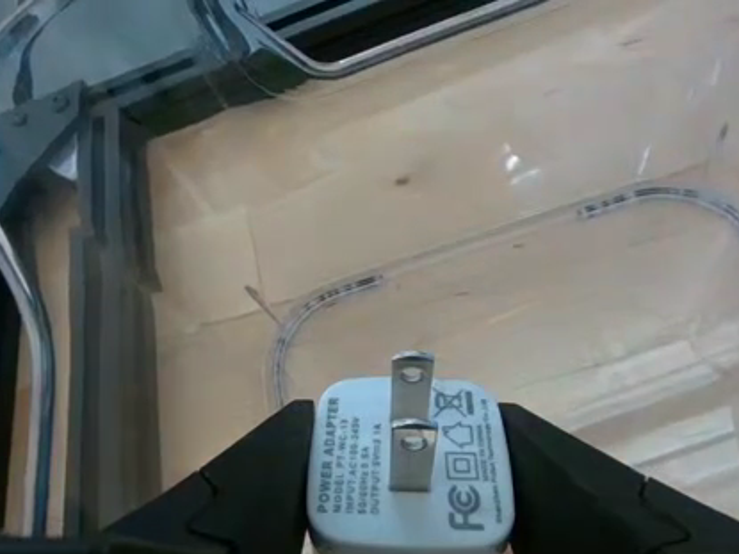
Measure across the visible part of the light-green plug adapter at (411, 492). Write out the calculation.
Real size ≈ 3.0 cm
Opposite edges: (308, 492), (511, 492)
Size in the image = 511 - 308 = 203 px
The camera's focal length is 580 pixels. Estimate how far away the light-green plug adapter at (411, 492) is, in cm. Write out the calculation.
Distance from the camera = focal length · real size / size in the image = 580 · 3.0 / 203 = 8.6 cm
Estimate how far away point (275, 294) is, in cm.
19.3
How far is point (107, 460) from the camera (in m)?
0.166
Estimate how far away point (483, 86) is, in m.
0.208
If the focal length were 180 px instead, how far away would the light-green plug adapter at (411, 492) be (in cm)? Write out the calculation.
Distance from the camera = focal length · real size / size in the image = 180 · 3.0 / 203 = 2.7 cm
